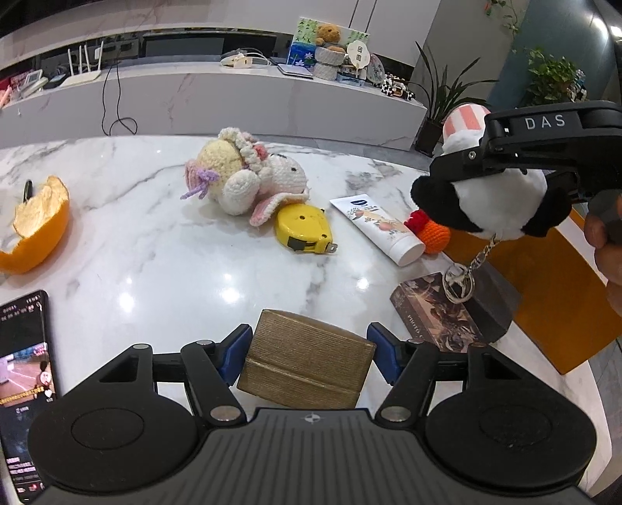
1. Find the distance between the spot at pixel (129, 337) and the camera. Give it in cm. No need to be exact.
around 17 cm
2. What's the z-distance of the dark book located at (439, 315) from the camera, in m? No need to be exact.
around 0.23 m
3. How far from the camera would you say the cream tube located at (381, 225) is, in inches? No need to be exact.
around 11 in
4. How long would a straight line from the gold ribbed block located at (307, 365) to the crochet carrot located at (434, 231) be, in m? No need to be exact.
around 0.23 m
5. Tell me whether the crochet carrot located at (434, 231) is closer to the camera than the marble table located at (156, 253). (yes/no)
no
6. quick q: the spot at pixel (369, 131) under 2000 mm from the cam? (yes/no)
yes
